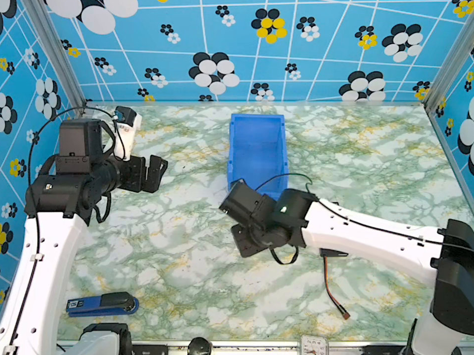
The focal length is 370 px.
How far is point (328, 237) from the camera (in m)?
0.532
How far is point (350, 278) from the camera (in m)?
0.866
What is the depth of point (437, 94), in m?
1.192
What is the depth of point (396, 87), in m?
1.214
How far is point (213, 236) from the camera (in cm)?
93.1
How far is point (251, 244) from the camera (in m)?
0.714
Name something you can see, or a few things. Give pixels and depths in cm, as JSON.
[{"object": "red black wire", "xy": [341, 310], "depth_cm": 81.6}, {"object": "dark lid glass jar", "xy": [199, 350], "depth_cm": 68.3}]
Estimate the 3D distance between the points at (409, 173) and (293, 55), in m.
0.483
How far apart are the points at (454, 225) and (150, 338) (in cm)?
64.5
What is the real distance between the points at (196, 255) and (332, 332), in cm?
35.0
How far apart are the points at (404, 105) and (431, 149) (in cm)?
19.4
